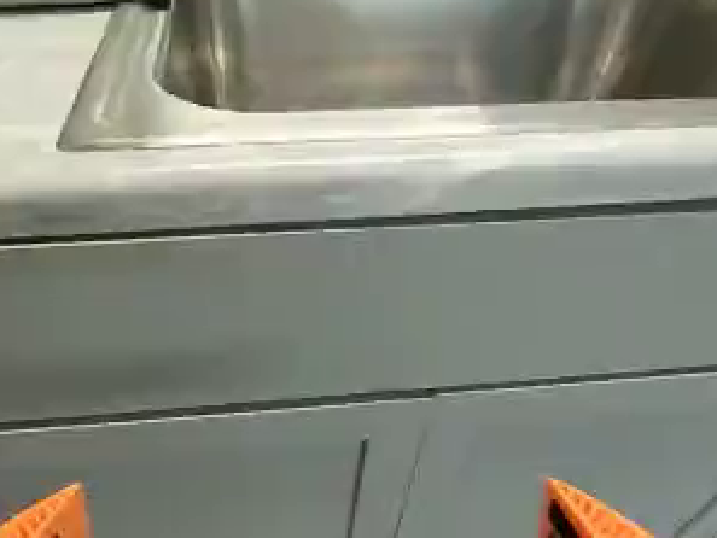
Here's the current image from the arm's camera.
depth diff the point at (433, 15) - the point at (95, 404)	0.29 meters.
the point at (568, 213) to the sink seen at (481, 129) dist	0.09 meters.
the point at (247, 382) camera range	0.45 meters.
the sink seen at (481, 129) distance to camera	0.38 meters.
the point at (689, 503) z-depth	0.65 meters.
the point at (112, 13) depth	0.52 meters.
